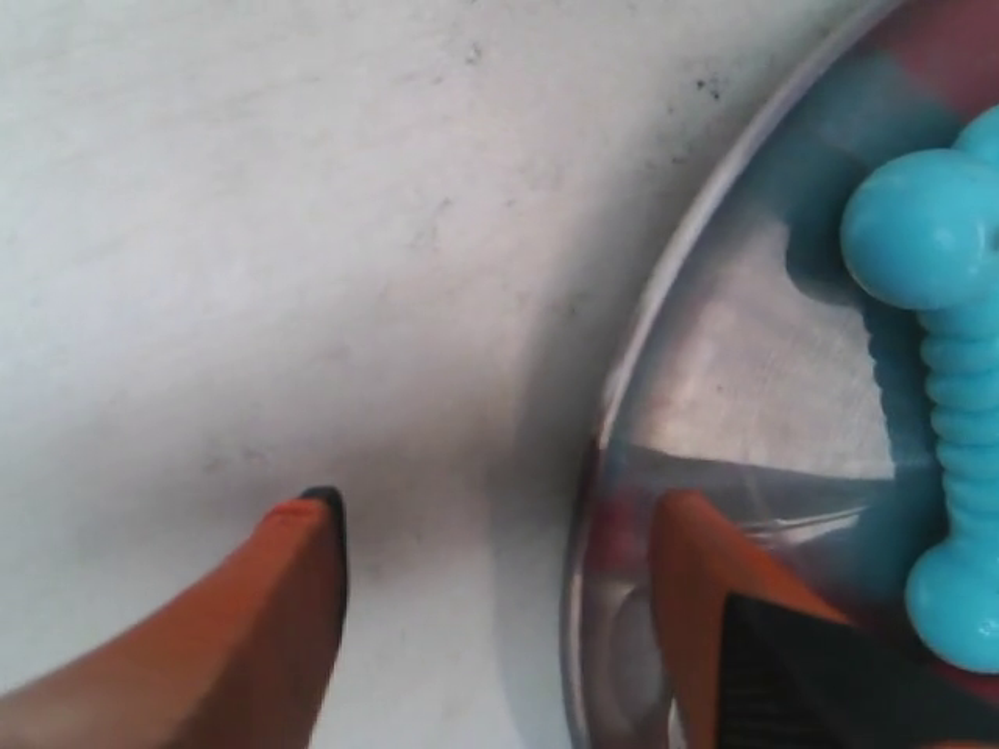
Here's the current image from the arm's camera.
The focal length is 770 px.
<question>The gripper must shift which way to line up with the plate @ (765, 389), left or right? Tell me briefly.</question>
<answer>Confirmed: right.</answer>
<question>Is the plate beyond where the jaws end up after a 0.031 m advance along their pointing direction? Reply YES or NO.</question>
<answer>YES</answer>
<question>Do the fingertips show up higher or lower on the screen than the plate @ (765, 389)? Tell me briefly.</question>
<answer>In the 2D image, the fingertips appear lower than the plate @ (765, 389).</answer>
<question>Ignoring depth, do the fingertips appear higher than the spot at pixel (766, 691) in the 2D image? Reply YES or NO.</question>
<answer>YES.</answer>
